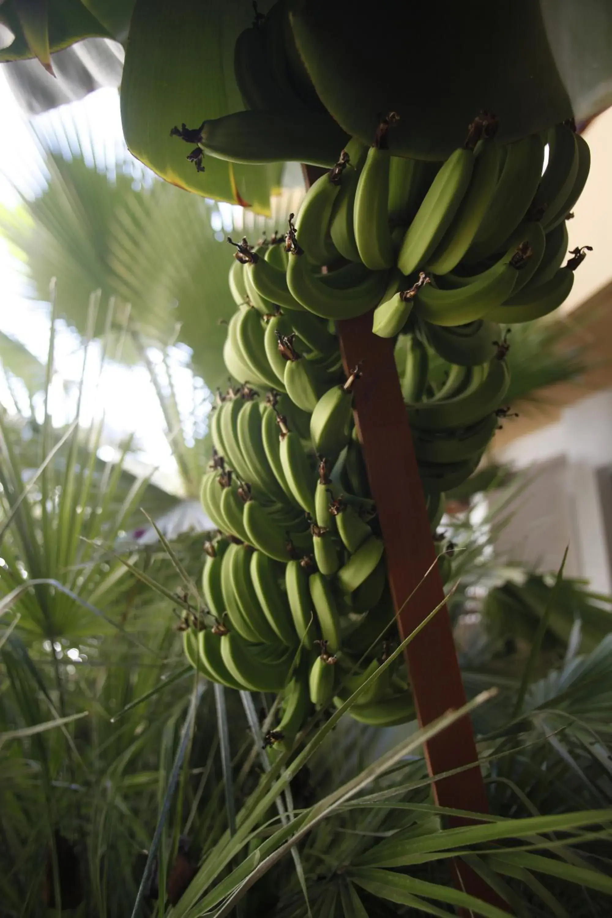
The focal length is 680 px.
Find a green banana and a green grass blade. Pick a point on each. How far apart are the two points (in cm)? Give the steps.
Green banana: at (273, 137), depth ≈ 76.1 cm
Green grass blade: at (538, 641), depth ≈ 82.6 cm
Difference across the image ≈ 66.7 cm
Depth difference = 82.6 − 76.1 = 6.5 cm
Straight-line distance = √(difference across the image² + depth difference²) = √(66.7² + 6.5²) = 67.0 cm
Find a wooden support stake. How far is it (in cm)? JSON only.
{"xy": [412, 573], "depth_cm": 81.9}
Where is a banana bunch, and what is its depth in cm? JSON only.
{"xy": [305, 390], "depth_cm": 84.6}
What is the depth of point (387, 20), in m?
0.753
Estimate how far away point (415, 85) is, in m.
0.735
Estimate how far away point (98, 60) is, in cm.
105.0
